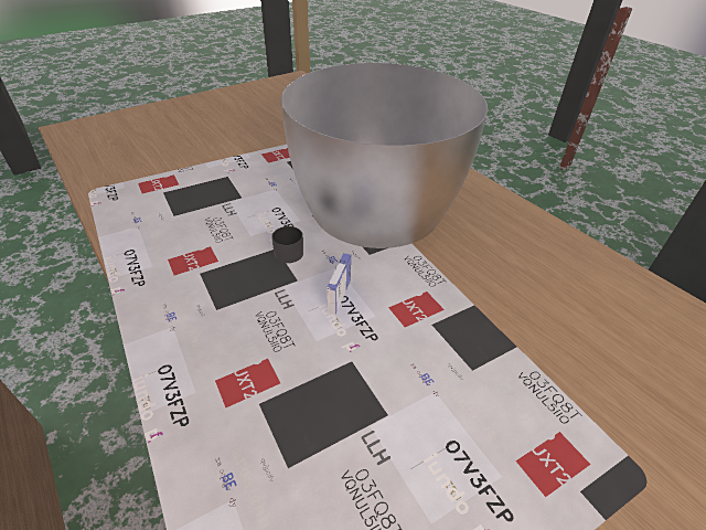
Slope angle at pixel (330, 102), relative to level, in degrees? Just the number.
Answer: 85
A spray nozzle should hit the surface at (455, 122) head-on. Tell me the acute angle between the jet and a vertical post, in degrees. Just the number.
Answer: 84
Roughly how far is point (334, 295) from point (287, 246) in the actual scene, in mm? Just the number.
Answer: 102
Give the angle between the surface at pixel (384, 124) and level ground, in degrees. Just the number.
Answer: 79
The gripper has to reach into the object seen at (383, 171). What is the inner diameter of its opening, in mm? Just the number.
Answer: 243
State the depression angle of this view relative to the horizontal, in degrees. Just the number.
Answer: 42
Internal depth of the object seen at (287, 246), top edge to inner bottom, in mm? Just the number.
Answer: 26
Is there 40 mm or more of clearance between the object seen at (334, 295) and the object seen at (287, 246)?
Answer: yes
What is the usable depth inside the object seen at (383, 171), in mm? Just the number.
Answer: 158
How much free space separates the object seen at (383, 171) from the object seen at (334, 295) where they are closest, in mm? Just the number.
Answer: 49
